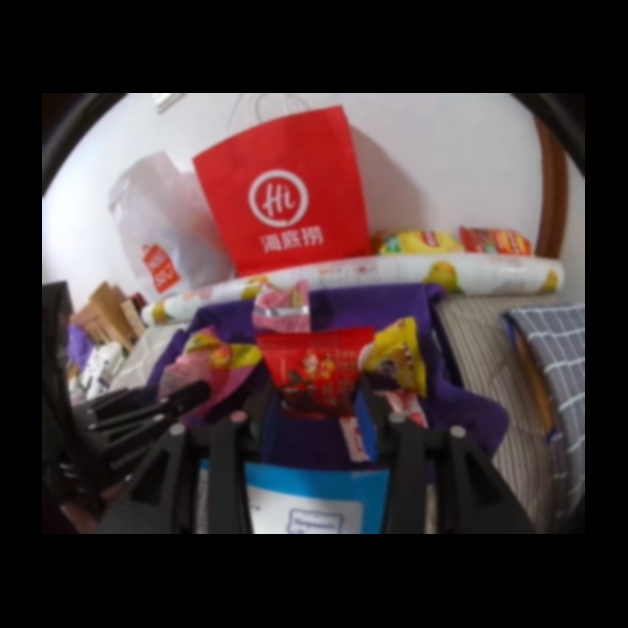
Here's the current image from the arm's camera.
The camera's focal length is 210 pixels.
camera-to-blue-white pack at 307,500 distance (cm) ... 7.9
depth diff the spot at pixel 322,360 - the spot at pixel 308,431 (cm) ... -6.8
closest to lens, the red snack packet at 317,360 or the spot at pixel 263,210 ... red snack packet at 317,360
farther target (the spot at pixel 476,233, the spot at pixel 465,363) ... spot at pixel 476,233
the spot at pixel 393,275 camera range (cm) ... 24.1
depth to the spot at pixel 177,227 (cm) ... 26.1
